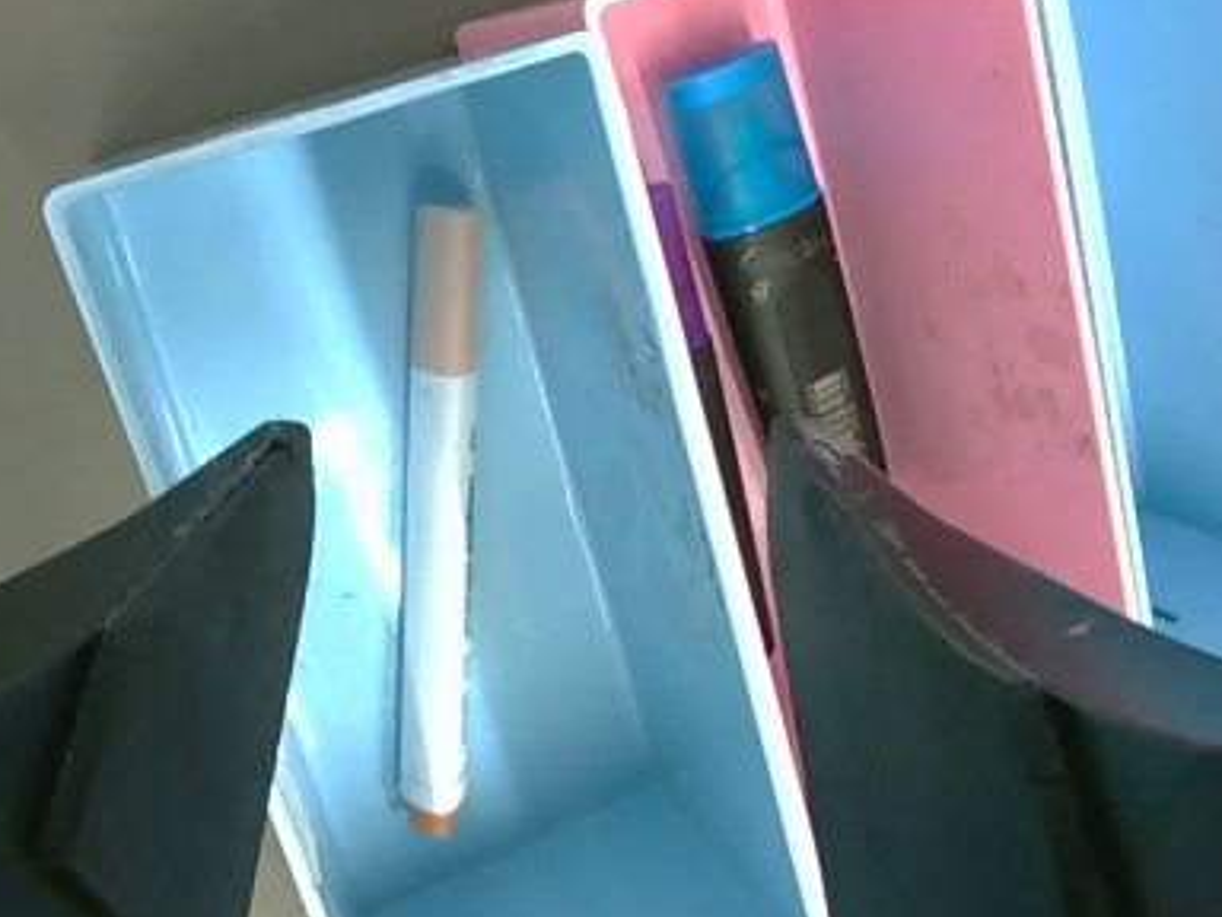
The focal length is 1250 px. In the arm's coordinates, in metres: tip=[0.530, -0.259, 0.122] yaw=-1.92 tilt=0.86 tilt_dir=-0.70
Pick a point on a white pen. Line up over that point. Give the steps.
White pen: at (440, 358)
Where the gripper would land: (363, 358)
Offset right in the picture ≈ 0.012 m
Offset up in the picture ≈ 0.000 m
Picture right, in the arm's axes = (cos(yaw), sin(yaw)) = (cos(-1.92), sin(-1.92)) = (-0.342, -0.940)
Picture up, in the arm's axes = (-sin(yaw), cos(yaw)) = (0.940, -0.342)
Move = offset right × picture right + offset up × picture up = 0.012 × (-0.342, -0.940) + 0.000 × (0.940, -0.342) = (-0.004, -0.011) m
Goal = tip + move = (0.530, -0.259) + (-0.004, -0.011) = (0.526, -0.270) m
Distance to move = √((-0.004)² + (-0.011)²) = 0.012 m
Lined up before the move (within 0.02 m)? 0.012 < 0.02, so yes
